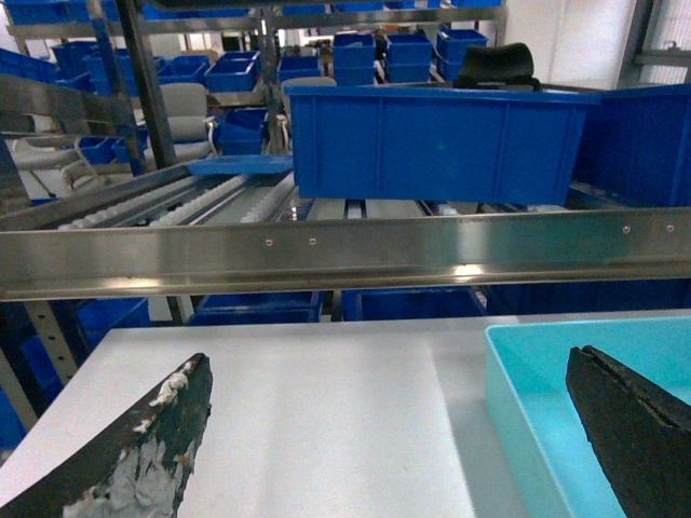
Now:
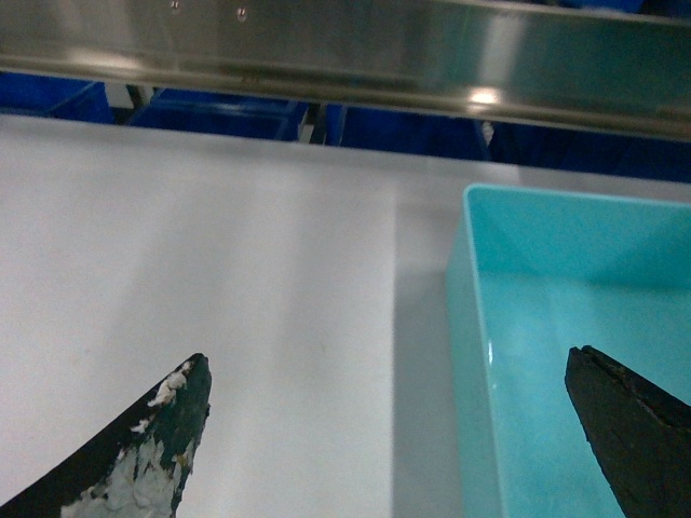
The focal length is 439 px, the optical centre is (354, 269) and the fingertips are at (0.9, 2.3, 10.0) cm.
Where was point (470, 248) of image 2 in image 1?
[502, 371]
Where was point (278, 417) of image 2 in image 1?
[374, 515]
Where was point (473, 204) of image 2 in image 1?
[494, 340]
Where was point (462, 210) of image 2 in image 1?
[488, 345]
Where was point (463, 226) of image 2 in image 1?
[492, 355]
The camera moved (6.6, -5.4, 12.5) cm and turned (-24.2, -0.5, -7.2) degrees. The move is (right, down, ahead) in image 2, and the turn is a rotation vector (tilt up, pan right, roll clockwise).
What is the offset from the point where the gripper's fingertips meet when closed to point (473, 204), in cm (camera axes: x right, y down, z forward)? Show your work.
In image 1: (494, 340)
Lens distortion: small
Without the rotation = (494, 340) rotated by (24.2, 0.5, 7.2) degrees = (502, 170)
Shift in y = 170 − 204 = -34 px
Pixels from centre = 170 − 269 = -99 px
Depth = (focal length × move down − pixels from centre × move ahead) / shift = (439 × (-5.4) − (-99) × 12.5) / (-34) = (-2370.6 − (-1237.5)) / (-34) = -1133.1 / (-34) = 33.3 cm
Right of the camera = (x − centre x) × depth / focal length = (473 − 354) × 33.3 / 439 = 9.0 cm
Down from the camera = (y − centre y) × depth / focal length = (204 − 269) × 33.3 / 439 = -4.9 cm
From the fingertips = (right, down, depth) − fingertips = (9.0, -4.9, 33.3) − (0.9, 2.3, 10.0) = (8.1, -7.2, 23.3) cm
If I closed now, would that point be between the fingertips? no
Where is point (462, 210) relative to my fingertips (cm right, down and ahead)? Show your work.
In image 1: (488, 345)
Lens distortion: small
Without the rotation = (488, 345) rotated by (24.2, 0.5, 7.2) degrees = (495, 174)
Shift in y = 174 − 210 = -36 px
Pixels from centre = 174 − 269 = -95 px
Depth = (focal length × move down − pixels from centre × move ahead) / shift = (439 × (-5.4) − (-95) × 12.5) / (-36) = (-2370.6 − (-1187.5)) / (-36) = -1183.1 / (-36) = 32.9 cm
Right of the camera = (x − centre x) × depth / focal length = (462 − 354) × 32.9 / 439 = 8.1 cm
Down from the camera = (y − centre y) × depth / focal length = (210 − 269) × 32.9 / 439 = -4.4 cm
From the fingertips = (right, down, depth) − fingertips = (8.1, -4.4, 32.9) − (0.9, 2.3, 10.0) = (7.2, -6.7, 22.9) cm
If I closed now, would that point be between the fingertips? no
